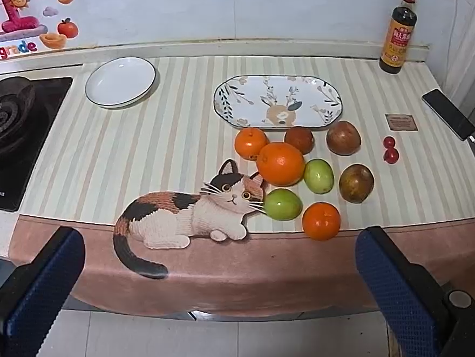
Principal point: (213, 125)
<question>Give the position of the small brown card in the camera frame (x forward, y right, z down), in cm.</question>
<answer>[65.9, 40.4, -1.7]</answer>
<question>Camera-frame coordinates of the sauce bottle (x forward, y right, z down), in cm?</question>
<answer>[65.4, 42.9, -25.4]</answer>
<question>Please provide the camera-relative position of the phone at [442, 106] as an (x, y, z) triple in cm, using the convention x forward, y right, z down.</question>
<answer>[67.5, 54.6, -5.9]</answer>
